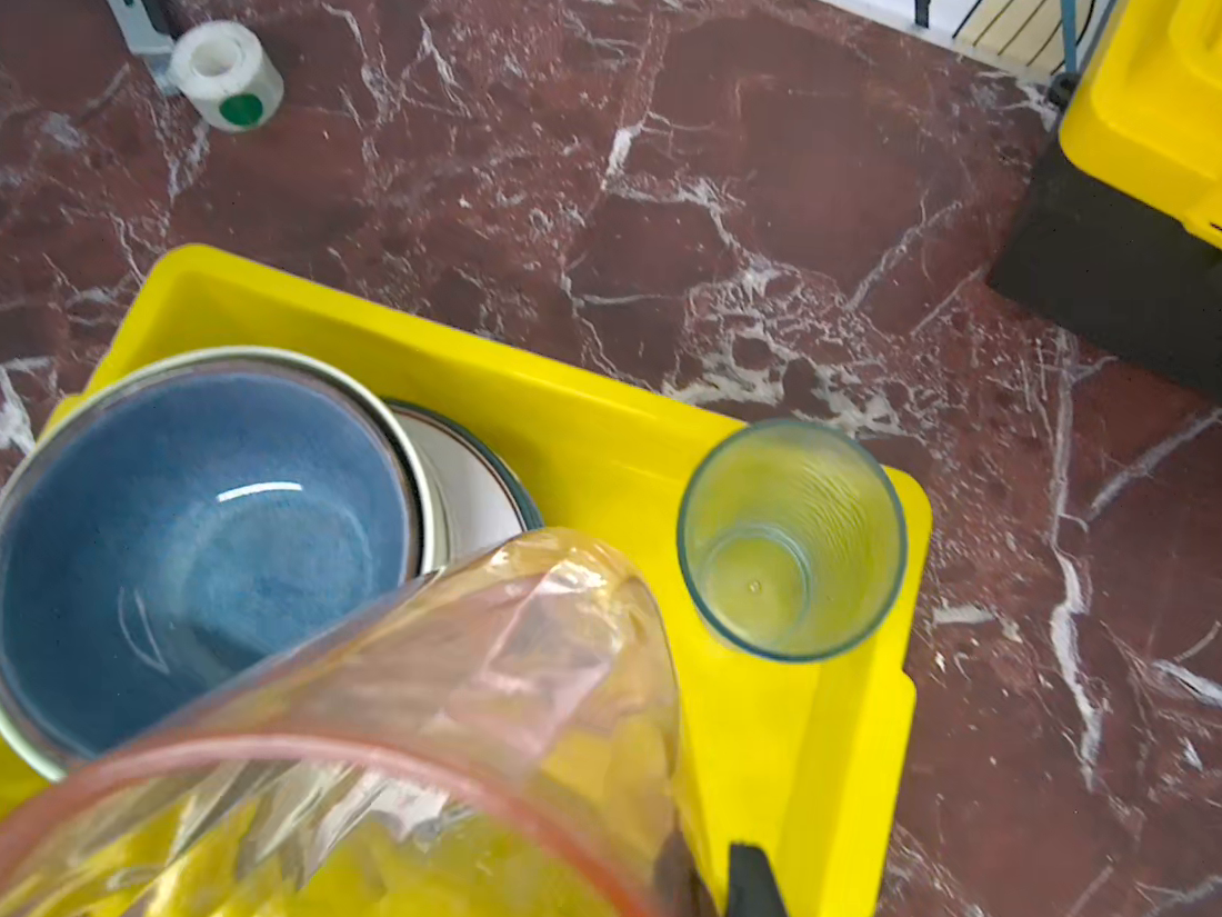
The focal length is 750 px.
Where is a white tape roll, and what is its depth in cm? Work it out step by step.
Pixel: (224, 70)
Endpoints: (194, 104), (262, 46)
Span in the image = sqrt((262 - 194)**2 + (104 - 46)**2) = 89 px
Real span ~ 5.2 cm
Depth = focal length * real span / span in the image = 750 * 5.2 / 89 = 43.8 cm
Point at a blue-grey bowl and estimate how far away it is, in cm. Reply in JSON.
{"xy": [218, 510], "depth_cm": 32.2}
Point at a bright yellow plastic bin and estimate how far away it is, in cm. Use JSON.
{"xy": [795, 737], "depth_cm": 38.5}
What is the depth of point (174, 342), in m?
0.347
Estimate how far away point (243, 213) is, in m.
0.460
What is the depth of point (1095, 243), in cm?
37.8
